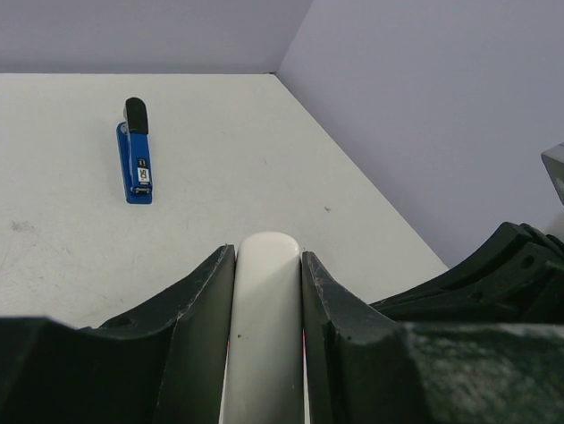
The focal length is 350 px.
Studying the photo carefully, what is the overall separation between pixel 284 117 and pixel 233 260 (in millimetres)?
666

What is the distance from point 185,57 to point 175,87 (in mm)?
80

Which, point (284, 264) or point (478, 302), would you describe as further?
point (478, 302)

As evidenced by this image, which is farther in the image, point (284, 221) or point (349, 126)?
point (349, 126)

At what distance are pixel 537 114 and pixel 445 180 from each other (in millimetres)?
184

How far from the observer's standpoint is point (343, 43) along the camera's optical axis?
768 millimetres

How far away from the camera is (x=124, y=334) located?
3.3 cm

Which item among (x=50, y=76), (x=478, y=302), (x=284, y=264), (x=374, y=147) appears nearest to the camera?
(x=284, y=264)

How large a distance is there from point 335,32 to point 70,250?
0.682 metres

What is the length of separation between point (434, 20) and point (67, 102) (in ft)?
2.088

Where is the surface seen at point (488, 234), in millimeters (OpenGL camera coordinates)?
(400, -44, -677)

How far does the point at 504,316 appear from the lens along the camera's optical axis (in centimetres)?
19.1

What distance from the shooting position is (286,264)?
13.2cm

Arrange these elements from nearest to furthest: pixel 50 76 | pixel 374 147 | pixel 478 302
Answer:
pixel 478 302 < pixel 50 76 < pixel 374 147

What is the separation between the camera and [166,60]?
669 millimetres

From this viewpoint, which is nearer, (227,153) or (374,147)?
(227,153)

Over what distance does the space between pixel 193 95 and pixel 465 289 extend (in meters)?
0.598

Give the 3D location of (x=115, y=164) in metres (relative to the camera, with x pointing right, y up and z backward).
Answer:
(-0.229, 0.066, -0.481)

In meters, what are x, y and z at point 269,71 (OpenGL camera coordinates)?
(-0.032, 0.355, -0.890)

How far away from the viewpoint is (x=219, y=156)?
0.591 meters

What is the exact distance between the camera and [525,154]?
1.985 feet

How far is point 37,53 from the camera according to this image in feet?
1.681

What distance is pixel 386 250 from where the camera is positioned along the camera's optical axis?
64.3 cm
